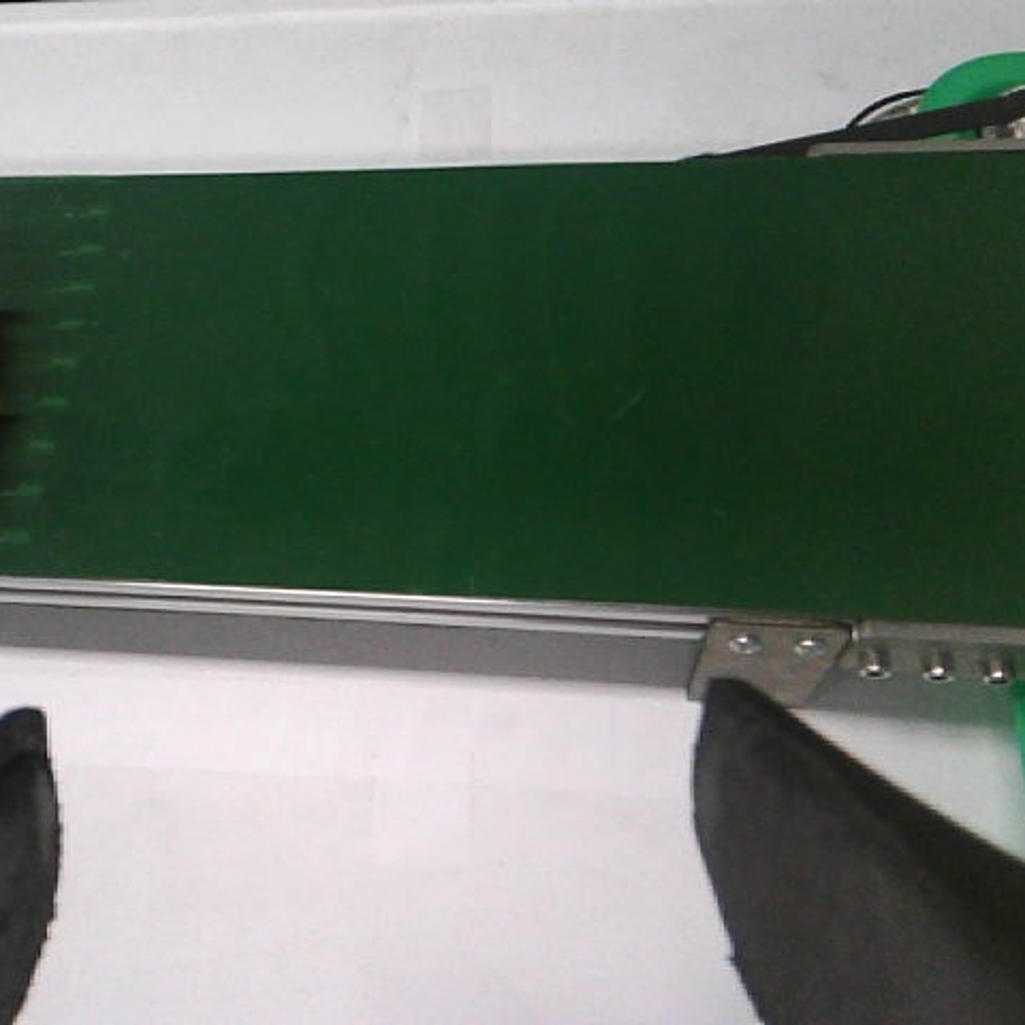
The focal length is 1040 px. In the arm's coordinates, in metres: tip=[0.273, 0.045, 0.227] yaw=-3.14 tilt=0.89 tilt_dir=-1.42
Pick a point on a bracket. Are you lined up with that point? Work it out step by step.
Bracket: pixel (776, 652)
Spot straight below the gripper: (522, 965)
Gap right in the picture ≈ 0.075 m
Gap up in the picture ≈ 0.065 m
Picture right, in the arm's axes = (cos(yaw), sin(yaw)) = (cos(-3.14), sin(-3.14)) = (-1.000, -0.002)
Picture up, in the arm's axes = (-sin(yaw), cos(yaw)) = (0.002, -1.000)
Move = gap right × picture right + gap up × picture up = 0.075 × (-1.000, -0.002) + 0.065 × (0.002, -1.000) = (-0.075, -0.065) m
New position = tip + move = (0.273, 0.045) + (-0.075, -0.065) = (0.198, -0.020) m
Distance to move = √((-0.075)² + (-0.065)²) = 0.099 m
Lined up (within 0.02 m)? 0.099 ≥ 0.02, so no
